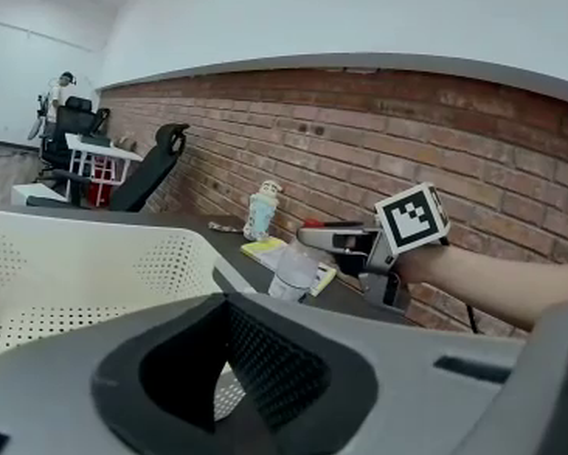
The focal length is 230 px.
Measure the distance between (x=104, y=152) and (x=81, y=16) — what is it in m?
3.79

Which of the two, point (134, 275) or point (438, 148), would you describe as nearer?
point (134, 275)

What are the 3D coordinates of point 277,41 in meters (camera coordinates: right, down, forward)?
(0.011, -0.691, 0.722)

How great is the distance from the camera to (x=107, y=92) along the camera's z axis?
2.63m

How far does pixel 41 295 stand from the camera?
0.760ft

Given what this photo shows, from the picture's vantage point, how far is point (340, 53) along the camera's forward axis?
1.998 feet

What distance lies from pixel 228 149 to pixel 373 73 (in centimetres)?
71.0

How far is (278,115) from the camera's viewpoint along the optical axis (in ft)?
2.99

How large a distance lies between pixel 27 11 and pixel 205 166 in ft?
15.62

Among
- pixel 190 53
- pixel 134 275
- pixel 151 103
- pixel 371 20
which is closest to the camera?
pixel 134 275

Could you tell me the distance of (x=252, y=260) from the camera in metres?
0.72

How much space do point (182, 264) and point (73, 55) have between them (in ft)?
16.30

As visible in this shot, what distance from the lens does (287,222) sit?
91.3 centimetres

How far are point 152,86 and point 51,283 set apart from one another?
2.07 metres

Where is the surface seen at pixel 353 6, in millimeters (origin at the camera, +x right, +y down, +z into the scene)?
(268, -667, 559)

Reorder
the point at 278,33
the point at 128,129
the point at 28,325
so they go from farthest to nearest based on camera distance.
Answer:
1. the point at 128,129
2. the point at 278,33
3. the point at 28,325

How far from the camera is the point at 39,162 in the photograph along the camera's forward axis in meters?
2.29

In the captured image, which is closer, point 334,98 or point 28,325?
point 28,325

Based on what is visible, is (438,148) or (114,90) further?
(114,90)

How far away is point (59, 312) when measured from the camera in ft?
0.82

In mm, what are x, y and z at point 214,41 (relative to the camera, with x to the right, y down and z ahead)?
(-306, -941, 919)

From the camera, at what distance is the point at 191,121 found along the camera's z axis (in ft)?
4.11

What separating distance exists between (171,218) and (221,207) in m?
0.38
